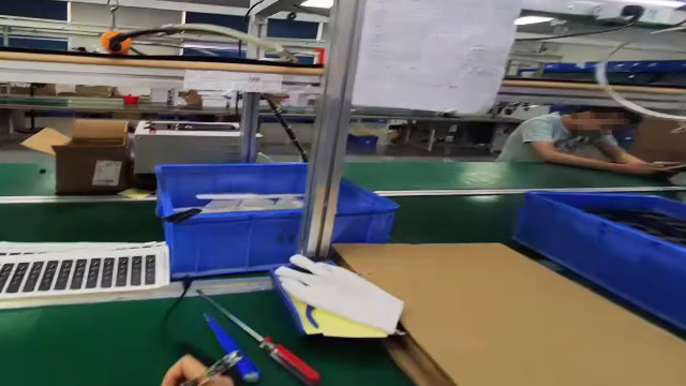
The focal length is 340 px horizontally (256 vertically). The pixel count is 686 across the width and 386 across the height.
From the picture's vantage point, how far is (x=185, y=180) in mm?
850

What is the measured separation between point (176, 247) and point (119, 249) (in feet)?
0.411

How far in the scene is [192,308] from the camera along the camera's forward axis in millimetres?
581

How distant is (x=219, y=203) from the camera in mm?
916

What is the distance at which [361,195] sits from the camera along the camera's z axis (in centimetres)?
88.8

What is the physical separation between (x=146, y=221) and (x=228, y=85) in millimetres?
813

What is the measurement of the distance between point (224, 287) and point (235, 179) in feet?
1.307

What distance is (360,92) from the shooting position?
499 mm

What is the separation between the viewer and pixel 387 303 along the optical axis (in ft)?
2.012

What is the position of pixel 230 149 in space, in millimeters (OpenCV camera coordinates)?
(-330, -164, 1042)

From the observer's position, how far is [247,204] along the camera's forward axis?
3.086ft

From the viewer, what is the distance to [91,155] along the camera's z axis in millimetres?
848

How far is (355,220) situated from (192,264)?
343 mm

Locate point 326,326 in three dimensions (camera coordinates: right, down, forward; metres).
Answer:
(-0.033, 0.230, 0.560)

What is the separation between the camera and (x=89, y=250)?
600mm

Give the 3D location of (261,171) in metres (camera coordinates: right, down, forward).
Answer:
(-0.220, -0.069, 0.999)
